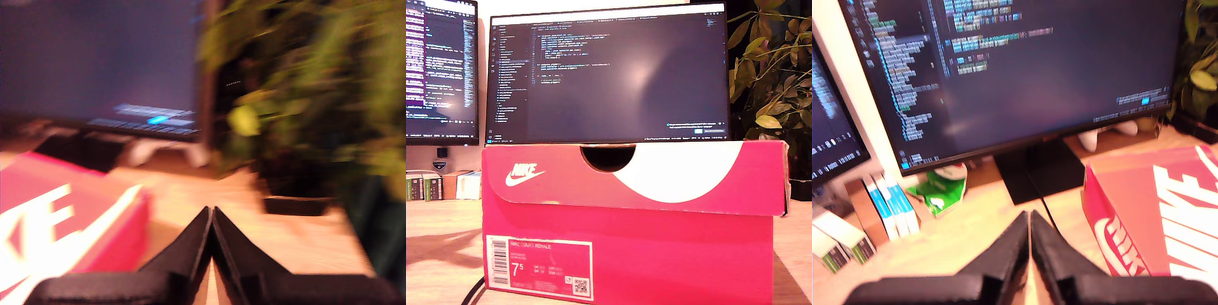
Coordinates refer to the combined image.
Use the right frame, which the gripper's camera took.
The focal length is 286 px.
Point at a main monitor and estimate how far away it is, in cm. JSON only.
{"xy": [1027, 70], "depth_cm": 48.1}
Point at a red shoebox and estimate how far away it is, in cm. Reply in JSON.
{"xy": [1154, 215], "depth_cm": 39.0}
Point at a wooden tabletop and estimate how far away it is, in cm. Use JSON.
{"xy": [971, 229], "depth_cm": 54.0}
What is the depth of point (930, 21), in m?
0.407
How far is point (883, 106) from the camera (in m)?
0.439
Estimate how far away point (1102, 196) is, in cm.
44.9
